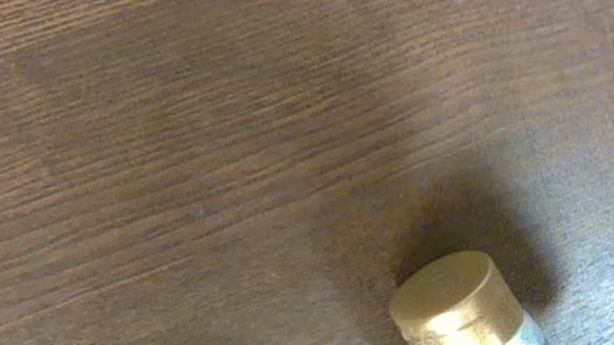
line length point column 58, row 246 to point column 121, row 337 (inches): 1.8
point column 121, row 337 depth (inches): 9.1
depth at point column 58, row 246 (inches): 8.9
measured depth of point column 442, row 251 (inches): 10.5
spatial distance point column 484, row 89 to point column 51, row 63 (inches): 7.6
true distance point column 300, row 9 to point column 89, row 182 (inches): 4.6
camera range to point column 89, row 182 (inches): 9.1
